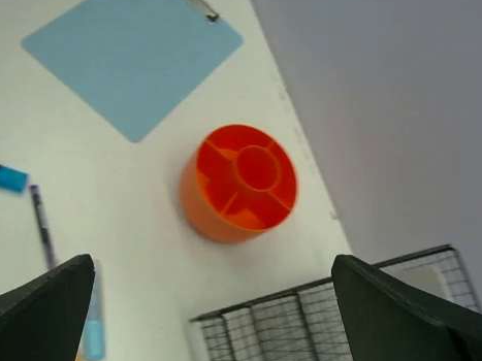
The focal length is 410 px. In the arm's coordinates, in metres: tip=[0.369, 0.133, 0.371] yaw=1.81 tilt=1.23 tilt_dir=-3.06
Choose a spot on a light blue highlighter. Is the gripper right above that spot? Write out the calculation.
Light blue highlighter: at (94, 328)
Spot straight below the gripper: (87, 327)
Offset right in the picture ≈ 0.006 m
Offset up in the picture ≈ -0.001 m
Picture right, in the arm's axes = (cos(yaw), sin(yaw)) = (cos(1.81), sin(1.81)) = (-0.237, 0.972)
Picture up, in the arm's axes = (-sin(yaw), cos(yaw)) = (-0.972, -0.237)
Move = offset right · picture right + offset up · picture up = 0.006 · (-0.237, 0.972) + (-0.001) · (-0.972, -0.237) = (0.000, 0.006) m
Goal = tip + move = (0.369, 0.133) + (0.000, 0.006) = (0.369, 0.139) m
Length of the move = √(0.000² + 0.006²) = 0.006 m
Lined up (within 0.02 m)? 0.006 < 0.02, so yes
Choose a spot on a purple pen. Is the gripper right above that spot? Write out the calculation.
Purple pen: at (39, 210)
Spot straight below the gripper: (87, 327)
Offset right in the picture ≈ -0.070 m
Offset up in the picture ≈ 0.138 m
Picture right, in the arm's axes = (cos(yaw), sin(yaw)) = (cos(1.81), sin(1.81)) = (-0.237, 0.972)
Picture up, in the arm's axes = (-sin(yaw), cos(yaw)) = (-0.972, -0.237)
Move = offset right · picture right + offset up · picture up = -0.070 · (-0.237, 0.972) + 0.138 · (-0.972, -0.237) = (-0.118, -0.101) m
Goal = tip + move = (0.369, 0.133) + (-0.118, -0.101) = (0.251, 0.032) m
Length of the move = √((-0.118)² + (-0.101)²) = 0.155 m
Lined up (within 0.02 m)? 0.155 ≥ 0.02, so no
